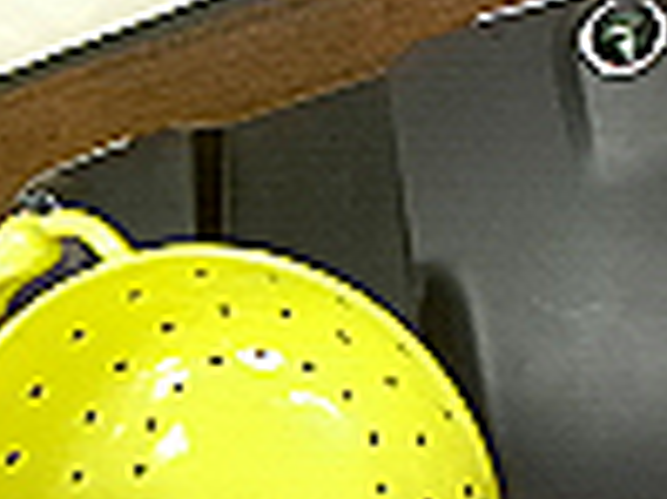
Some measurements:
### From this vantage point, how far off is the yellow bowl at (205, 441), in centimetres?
About 15.9 centimetres.

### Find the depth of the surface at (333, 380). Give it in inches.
About 6.1 inches from the camera.

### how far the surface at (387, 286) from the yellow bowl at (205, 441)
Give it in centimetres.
That's roughly 32.9 centimetres.

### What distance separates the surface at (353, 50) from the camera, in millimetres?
I'd say 714 millimetres.

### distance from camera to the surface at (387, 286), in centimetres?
47.8 centimetres.

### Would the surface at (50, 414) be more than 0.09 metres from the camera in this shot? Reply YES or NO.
YES

